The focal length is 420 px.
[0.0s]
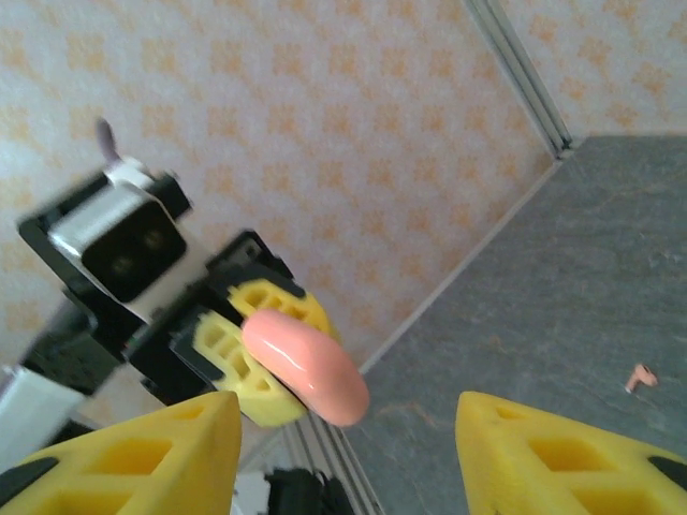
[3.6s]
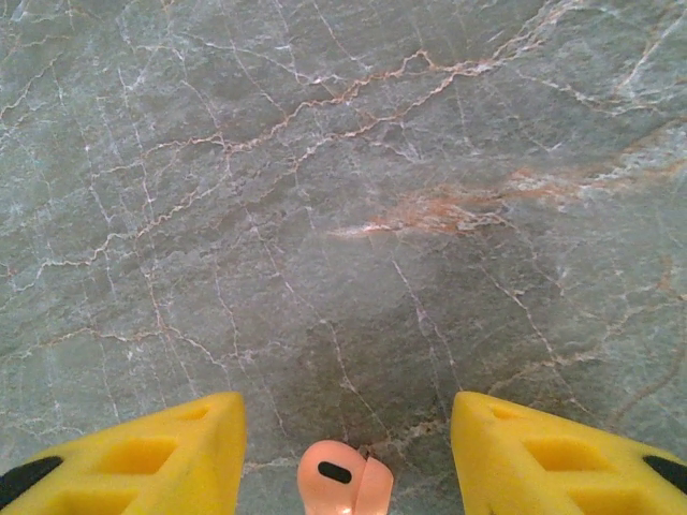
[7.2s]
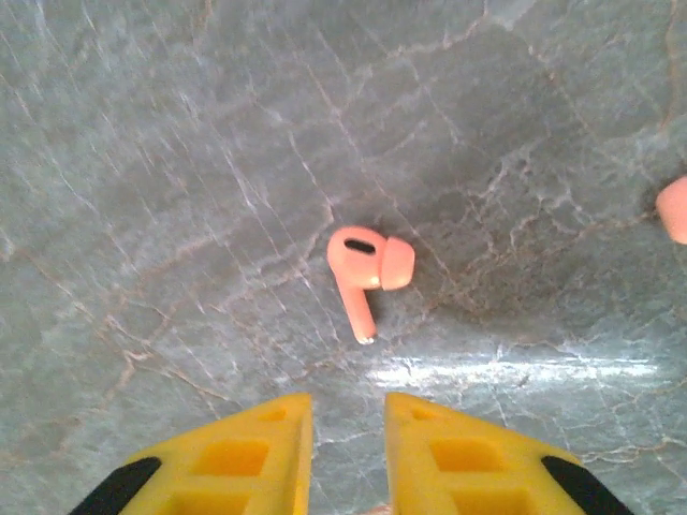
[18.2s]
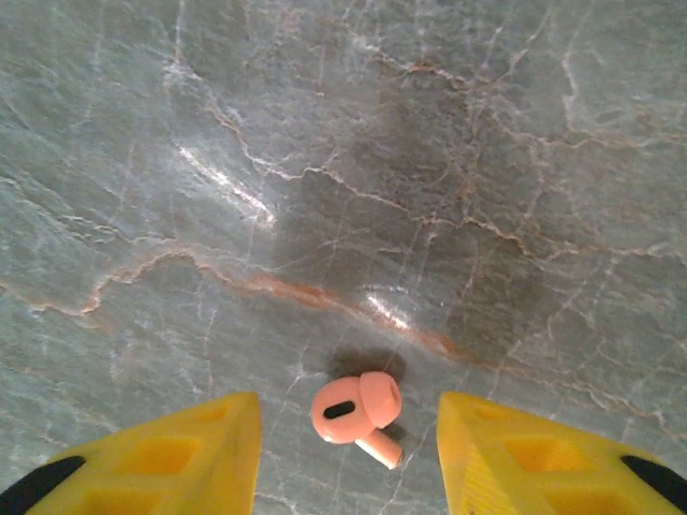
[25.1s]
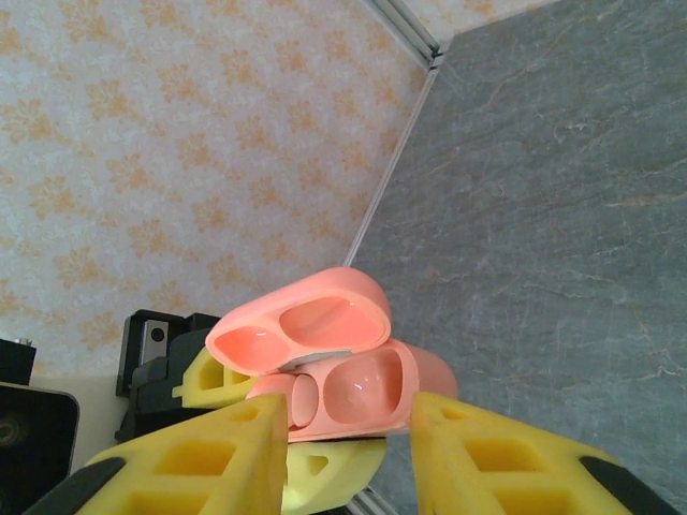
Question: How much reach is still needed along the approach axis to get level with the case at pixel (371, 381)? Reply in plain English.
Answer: Approx. 0.5 inches.

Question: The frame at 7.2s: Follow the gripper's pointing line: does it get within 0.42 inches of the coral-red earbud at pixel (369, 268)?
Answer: Nope.

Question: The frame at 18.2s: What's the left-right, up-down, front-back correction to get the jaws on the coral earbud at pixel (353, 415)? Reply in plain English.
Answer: Travel 0.0 inches to the right, 0.4 inches down and 0.3 inches forward.

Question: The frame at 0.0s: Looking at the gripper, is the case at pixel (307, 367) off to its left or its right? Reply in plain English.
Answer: Confirmed: left.

